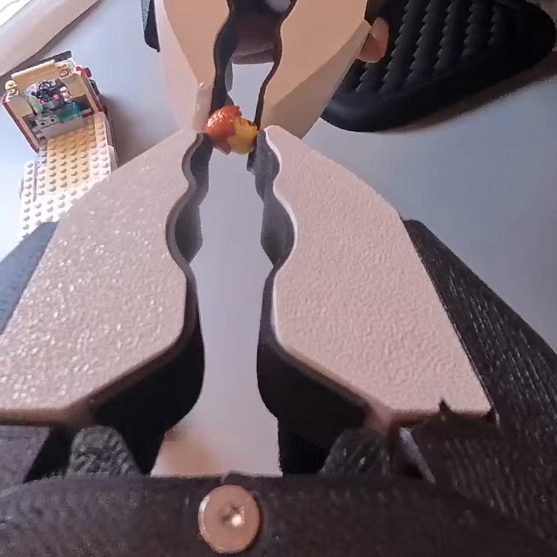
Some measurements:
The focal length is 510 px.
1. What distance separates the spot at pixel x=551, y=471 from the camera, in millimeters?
That's 67 mm.
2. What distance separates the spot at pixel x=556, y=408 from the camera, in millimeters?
That's 73 mm.
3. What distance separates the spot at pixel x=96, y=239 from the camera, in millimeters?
That's 88 mm.
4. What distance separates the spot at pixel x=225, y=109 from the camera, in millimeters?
That's 135 mm.
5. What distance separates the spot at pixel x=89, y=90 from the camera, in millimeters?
That's 353 mm.
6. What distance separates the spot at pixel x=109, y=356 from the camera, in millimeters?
That's 72 mm.
